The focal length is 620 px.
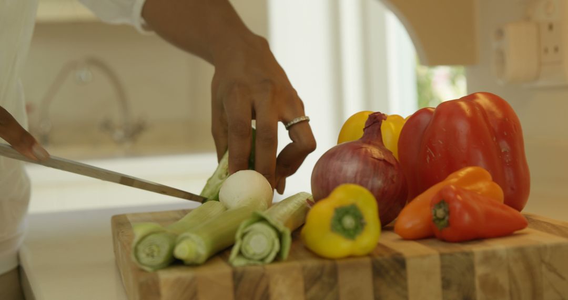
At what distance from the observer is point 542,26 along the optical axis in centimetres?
115

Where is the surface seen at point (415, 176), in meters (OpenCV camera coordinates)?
(0.16, 0.03, 0.76)

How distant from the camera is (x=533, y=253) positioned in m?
0.55

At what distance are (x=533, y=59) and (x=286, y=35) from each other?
2197mm

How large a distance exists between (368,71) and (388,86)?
0.13 metres

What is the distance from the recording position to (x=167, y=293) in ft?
1.60

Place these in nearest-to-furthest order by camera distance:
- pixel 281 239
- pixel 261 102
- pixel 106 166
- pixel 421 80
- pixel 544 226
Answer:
1. pixel 281 239
2. pixel 544 226
3. pixel 261 102
4. pixel 106 166
5. pixel 421 80

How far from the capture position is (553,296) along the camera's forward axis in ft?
1.81

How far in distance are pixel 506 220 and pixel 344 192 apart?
17cm

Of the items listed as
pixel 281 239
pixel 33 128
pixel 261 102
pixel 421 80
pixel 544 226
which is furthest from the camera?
pixel 421 80

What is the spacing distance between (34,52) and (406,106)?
2524 mm

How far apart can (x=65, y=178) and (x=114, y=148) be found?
1147mm

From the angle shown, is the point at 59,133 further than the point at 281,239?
Yes

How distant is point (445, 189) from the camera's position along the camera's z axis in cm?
57

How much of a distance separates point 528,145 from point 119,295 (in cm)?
86

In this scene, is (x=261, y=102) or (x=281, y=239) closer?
(x=281, y=239)

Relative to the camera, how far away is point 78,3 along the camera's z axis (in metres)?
3.72

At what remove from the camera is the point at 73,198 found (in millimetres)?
2918

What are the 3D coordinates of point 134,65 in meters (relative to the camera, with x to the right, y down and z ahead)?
(-1.03, -0.59, 4.27)

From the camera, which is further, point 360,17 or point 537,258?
point 360,17

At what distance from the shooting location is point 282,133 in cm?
321

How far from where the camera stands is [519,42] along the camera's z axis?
1.17 metres

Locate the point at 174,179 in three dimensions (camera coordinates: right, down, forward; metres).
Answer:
(-0.53, 0.14, 2.99)
